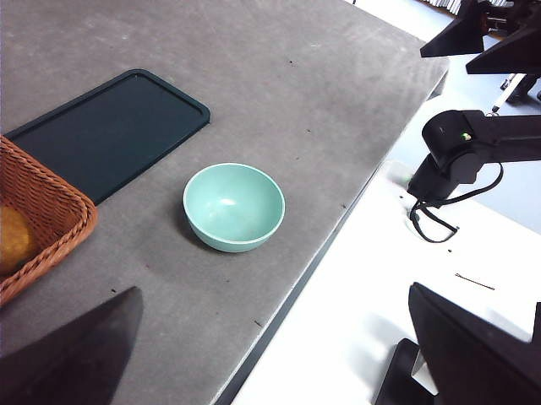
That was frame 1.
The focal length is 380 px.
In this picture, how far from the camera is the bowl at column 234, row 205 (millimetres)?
511 millimeters
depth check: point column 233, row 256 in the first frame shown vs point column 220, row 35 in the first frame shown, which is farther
point column 220, row 35 in the first frame shown
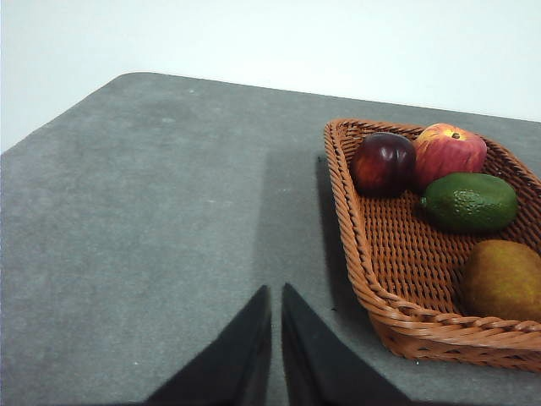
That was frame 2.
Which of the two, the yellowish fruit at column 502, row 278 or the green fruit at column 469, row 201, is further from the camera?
the green fruit
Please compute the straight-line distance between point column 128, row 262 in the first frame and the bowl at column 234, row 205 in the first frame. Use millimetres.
149 millimeters
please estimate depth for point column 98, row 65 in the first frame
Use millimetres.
631 millimeters
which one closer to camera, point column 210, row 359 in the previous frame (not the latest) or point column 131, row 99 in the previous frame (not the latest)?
point column 210, row 359 in the previous frame (not the latest)
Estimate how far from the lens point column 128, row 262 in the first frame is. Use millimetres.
435 millimeters
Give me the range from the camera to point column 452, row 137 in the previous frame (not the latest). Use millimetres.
483 millimeters
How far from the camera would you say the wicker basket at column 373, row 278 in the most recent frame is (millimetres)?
214 millimeters
